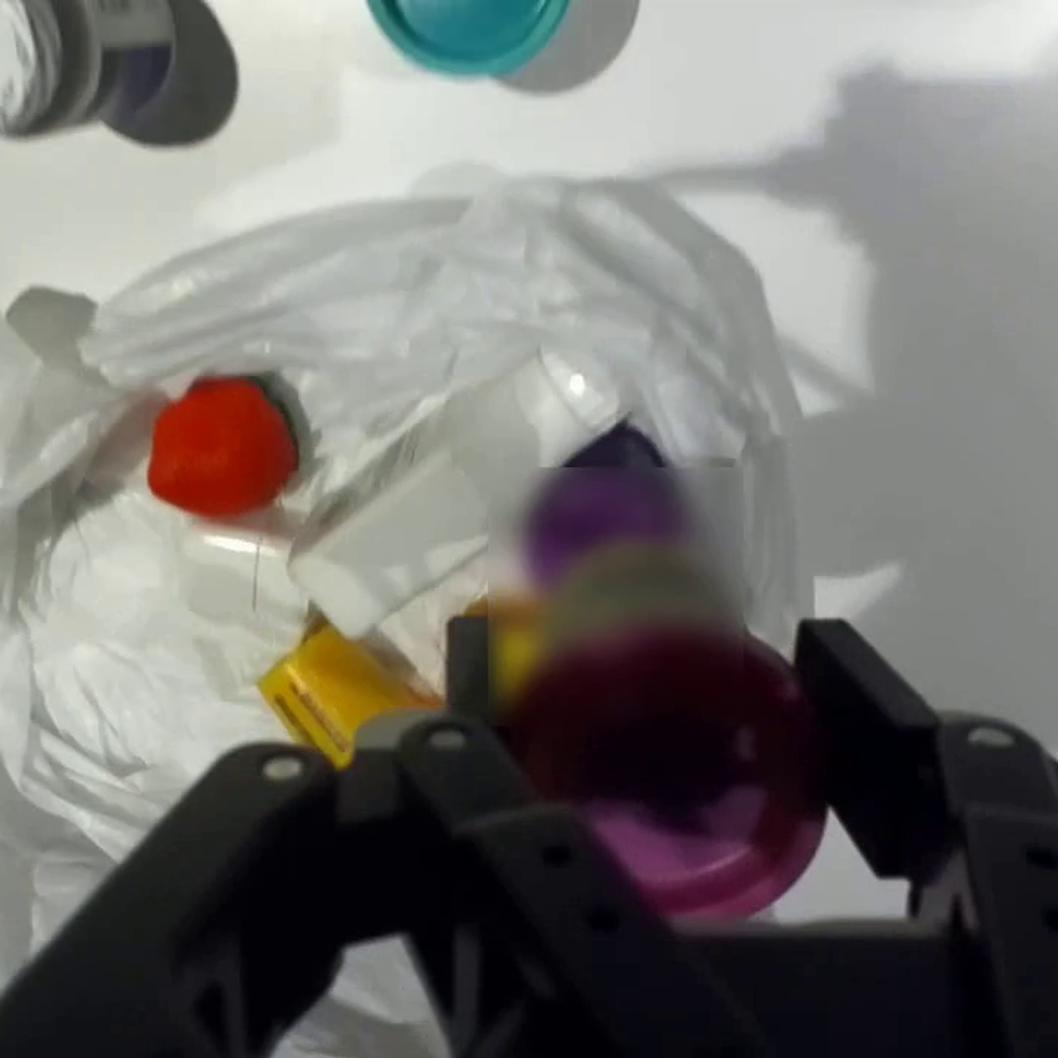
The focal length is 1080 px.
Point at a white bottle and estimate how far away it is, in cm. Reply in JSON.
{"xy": [388, 538], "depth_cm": 31.7}
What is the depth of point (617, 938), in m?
0.086
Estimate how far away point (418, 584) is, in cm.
32.2
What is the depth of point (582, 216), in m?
0.266
